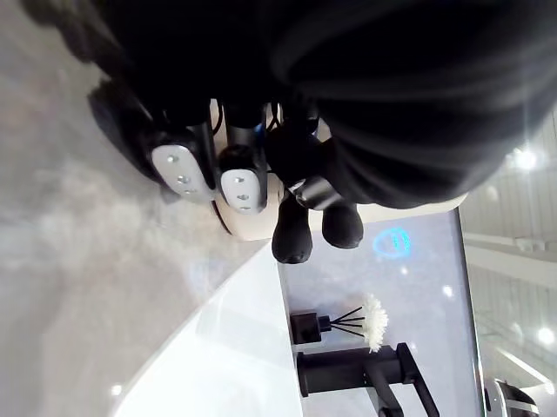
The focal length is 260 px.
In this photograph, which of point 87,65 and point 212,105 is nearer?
point 87,65

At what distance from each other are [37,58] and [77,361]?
0.302ft

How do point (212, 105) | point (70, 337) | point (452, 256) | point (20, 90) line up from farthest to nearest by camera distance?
point (452, 256) > point (212, 105) > point (70, 337) > point (20, 90)

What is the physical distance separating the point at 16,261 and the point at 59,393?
46 millimetres

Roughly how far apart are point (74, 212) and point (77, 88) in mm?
38

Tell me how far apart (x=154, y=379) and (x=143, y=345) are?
5.4cm

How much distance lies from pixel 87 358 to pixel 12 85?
0.088 metres

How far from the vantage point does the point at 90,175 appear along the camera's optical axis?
0.091 m

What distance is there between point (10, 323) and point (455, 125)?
11.5 cm

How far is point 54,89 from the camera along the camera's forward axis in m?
0.070

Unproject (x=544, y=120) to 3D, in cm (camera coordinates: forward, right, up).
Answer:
(4.9, 4.9, 1.9)

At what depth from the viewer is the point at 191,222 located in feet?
0.505

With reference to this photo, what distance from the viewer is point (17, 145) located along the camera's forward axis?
65mm

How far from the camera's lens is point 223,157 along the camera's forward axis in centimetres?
9.3

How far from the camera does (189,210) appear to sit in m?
0.148

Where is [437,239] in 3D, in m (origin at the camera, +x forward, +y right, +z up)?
(0.419, 0.241, -0.034)

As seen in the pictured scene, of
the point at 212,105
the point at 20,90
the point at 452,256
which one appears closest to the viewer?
the point at 20,90

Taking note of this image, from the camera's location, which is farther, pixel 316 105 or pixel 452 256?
pixel 452 256

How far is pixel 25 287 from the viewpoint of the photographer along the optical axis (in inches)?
2.79

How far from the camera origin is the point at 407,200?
6.6 centimetres

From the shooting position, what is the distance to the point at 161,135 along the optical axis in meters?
0.080

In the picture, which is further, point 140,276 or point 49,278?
point 140,276

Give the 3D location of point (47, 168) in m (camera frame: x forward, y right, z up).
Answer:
(0.074, -0.067, 0.014)
